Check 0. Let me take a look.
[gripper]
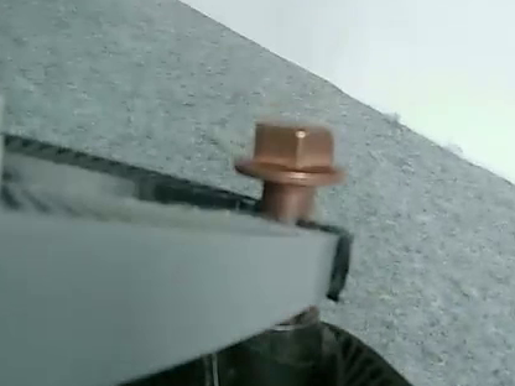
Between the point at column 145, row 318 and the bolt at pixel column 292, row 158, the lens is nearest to the point at column 145, row 318.
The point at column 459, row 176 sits 44.1 centimeters from the camera.
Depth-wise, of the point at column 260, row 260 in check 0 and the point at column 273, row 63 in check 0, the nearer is the point at column 260, row 260 in check 0.
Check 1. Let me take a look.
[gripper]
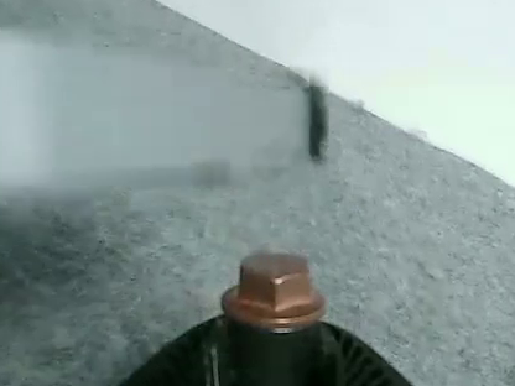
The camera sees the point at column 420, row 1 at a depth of 44.5 centimeters.
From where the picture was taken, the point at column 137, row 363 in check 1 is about 24.0 centimeters away.
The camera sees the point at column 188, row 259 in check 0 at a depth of 6.7 centimeters.
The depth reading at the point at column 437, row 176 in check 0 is 43.3 centimeters.
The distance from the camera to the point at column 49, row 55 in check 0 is 46.7 centimeters.
